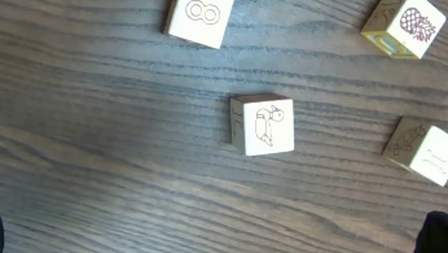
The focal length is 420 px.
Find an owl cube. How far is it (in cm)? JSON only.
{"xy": [404, 25], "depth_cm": 25.0}
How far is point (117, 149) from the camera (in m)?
0.26
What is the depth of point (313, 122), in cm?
27.8
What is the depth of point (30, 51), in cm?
24.0
